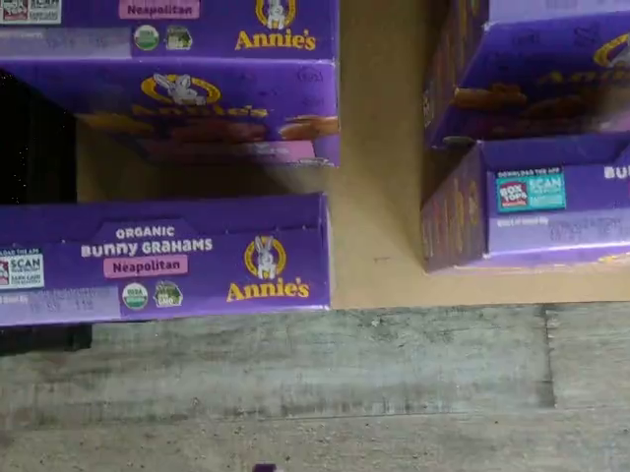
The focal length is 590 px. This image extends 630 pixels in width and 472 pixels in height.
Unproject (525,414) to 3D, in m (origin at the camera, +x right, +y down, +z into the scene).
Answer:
(0.160, 0.133, 0.473)

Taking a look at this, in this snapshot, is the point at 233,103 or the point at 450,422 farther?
the point at 450,422

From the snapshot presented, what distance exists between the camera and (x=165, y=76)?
24.5 centimetres

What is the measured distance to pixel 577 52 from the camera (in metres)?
0.257

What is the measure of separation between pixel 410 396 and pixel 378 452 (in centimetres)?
5.1

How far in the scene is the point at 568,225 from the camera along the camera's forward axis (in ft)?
0.722

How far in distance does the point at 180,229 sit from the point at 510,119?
21.7 cm

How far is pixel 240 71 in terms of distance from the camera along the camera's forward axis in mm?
239

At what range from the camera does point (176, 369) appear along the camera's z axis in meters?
0.495

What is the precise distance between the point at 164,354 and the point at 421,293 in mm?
223

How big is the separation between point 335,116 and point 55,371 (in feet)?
1.148

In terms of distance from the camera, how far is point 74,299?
0.225 metres

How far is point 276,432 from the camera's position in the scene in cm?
48.4

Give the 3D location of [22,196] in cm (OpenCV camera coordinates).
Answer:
(-19.2, -3.2, 38.1)

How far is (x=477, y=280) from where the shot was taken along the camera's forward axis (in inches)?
16.50

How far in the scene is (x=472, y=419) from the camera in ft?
1.559

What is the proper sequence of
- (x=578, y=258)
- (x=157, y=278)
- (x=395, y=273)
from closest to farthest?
(x=157, y=278) < (x=578, y=258) < (x=395, y=273)

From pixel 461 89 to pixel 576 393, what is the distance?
291 mm

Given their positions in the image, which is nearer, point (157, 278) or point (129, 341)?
point (157, 278)

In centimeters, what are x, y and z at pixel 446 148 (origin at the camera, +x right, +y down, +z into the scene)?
(8.7, -6.9, 42.1)

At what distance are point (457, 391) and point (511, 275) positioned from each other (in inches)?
4.60

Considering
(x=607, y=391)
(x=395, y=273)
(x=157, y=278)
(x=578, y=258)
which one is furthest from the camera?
(x=607, y=391)

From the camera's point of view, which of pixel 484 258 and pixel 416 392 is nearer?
pixel 484 258
